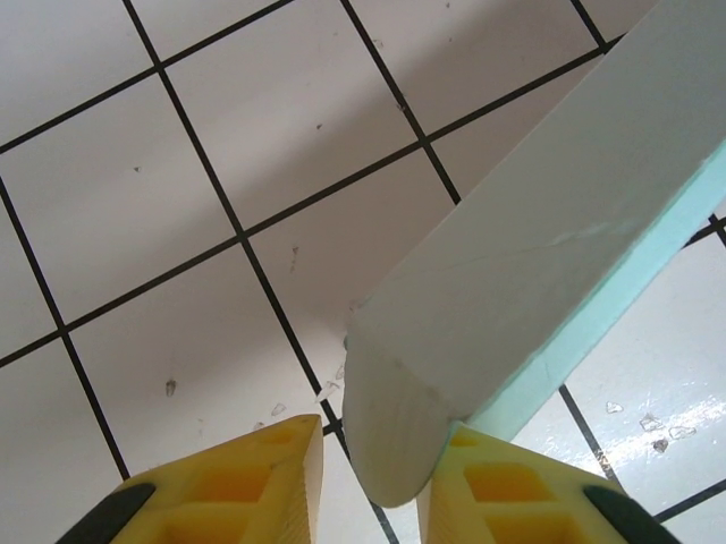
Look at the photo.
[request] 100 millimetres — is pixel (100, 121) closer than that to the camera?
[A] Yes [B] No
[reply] B
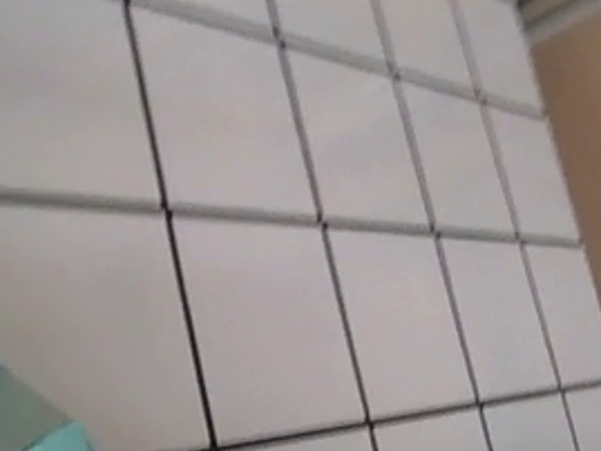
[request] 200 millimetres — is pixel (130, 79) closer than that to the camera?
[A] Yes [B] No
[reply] B
